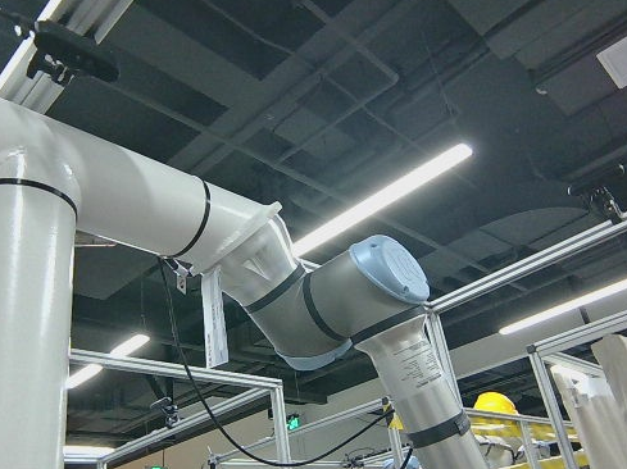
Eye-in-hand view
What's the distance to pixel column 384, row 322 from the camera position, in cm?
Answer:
Roughly 80.4 centimeters from the viewpoint.
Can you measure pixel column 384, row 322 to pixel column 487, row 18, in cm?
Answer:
It's about 285.2 centimeters.
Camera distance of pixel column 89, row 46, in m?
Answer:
Looks like 0.575 meters.
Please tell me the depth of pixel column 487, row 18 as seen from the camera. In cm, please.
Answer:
322.1 centimeters.
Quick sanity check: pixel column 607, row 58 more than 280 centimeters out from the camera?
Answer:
Yes.
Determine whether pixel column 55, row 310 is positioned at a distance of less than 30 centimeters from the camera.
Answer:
No.
